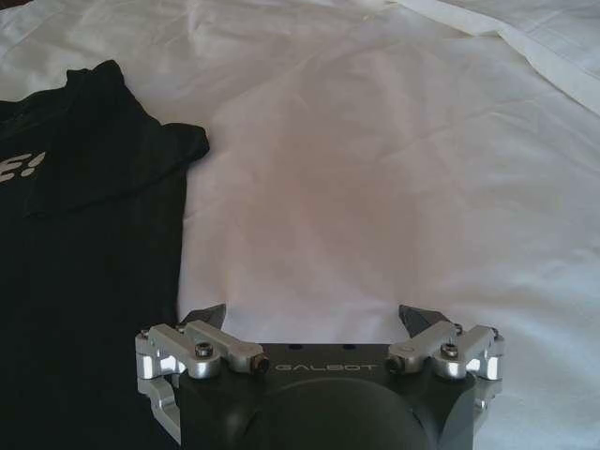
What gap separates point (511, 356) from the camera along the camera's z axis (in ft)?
0.61

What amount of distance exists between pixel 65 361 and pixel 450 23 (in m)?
0.49

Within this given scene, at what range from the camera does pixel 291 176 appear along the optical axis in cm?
29.0

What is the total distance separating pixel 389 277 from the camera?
0.22m

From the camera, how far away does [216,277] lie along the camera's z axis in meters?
0.24

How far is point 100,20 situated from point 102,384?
93.7 cm

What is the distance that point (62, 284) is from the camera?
26.2 cm

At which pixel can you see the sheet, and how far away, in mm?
(395, 169), 280 mm

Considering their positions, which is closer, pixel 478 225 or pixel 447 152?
pixel 478 225

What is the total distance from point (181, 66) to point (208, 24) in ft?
0.52

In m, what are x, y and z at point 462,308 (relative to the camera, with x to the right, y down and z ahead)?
(0.094, 0.046, 0.205)

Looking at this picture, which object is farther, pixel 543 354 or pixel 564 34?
pixel 564 34

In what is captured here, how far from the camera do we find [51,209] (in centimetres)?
32.4

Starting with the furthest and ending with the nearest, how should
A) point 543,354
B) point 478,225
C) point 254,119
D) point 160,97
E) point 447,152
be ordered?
point 160,97
point 254,119
point 447,152
point 478,225
point 543,354

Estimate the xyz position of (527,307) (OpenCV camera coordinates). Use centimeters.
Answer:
(12.7, 4.4, 19.9)

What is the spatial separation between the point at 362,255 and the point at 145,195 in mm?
195

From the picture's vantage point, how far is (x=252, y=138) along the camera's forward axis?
334mm

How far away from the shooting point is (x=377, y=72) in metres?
0.38
